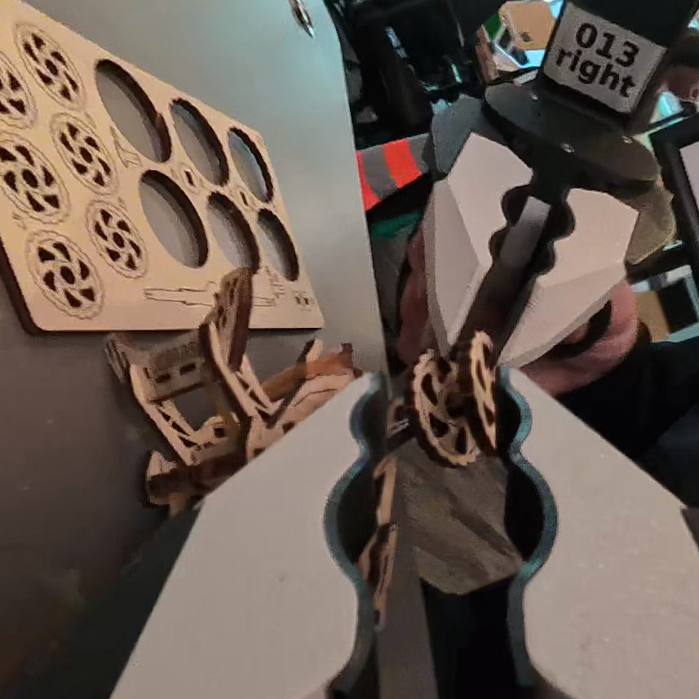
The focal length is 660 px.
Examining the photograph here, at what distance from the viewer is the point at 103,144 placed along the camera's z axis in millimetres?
213

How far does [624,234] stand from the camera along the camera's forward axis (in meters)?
0.208

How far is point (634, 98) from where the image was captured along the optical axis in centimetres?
25.6

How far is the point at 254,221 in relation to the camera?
11.24 inches

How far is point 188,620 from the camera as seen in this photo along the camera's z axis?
0.076 m

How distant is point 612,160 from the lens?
0.238m

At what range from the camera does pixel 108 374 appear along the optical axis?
0.589 feet

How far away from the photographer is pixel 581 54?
0.836 ft
